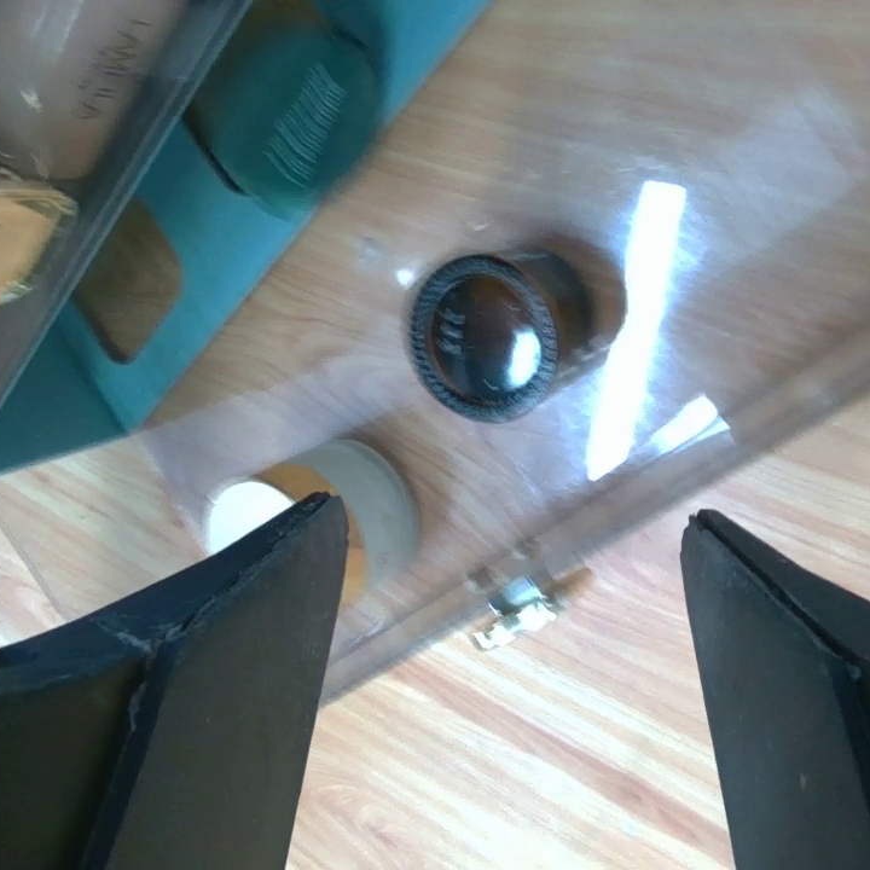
Determine which is closer to the fingertips between the jar at pixel (499, 335) and the compact at pixel (377, 498).
the jar
How much more must the gripper move forward for its fingers to be level with the beige bottle at pixel (48, 74)?
approx. 6.6 cm
Is the beige bottle at pixel (48, 74) sitting left or right of the fingertips?
left
